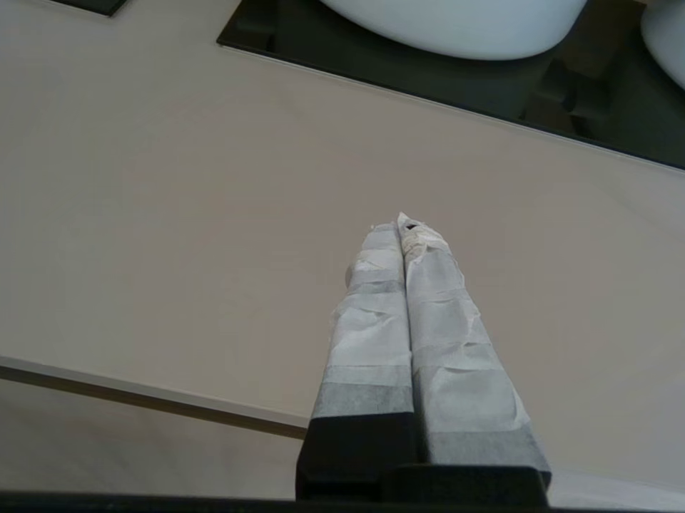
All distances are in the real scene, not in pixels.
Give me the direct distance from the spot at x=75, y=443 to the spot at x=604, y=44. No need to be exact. 22 in
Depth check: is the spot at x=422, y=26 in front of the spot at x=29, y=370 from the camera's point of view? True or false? False
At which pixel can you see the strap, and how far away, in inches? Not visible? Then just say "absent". absent
